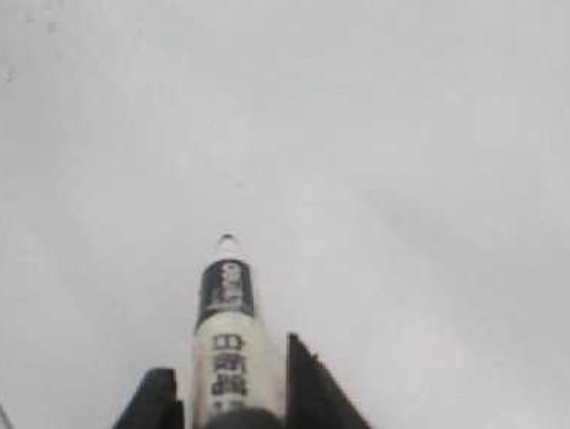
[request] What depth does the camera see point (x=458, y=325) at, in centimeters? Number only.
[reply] 28.9
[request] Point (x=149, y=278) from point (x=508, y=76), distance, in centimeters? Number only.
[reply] 21.3
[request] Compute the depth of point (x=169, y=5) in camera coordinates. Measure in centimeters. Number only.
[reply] 36.0
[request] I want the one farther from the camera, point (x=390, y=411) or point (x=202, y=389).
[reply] point (x=390, y=411)
